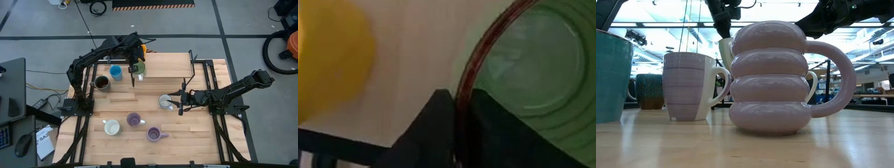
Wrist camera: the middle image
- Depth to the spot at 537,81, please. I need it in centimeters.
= 16.2
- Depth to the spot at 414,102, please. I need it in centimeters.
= 21.3
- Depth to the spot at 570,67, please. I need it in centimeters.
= 15.9
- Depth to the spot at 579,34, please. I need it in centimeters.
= 15.4
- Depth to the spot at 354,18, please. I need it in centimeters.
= 18.0
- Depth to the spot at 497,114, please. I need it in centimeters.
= 8.9
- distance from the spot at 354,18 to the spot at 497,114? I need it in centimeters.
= 11.5
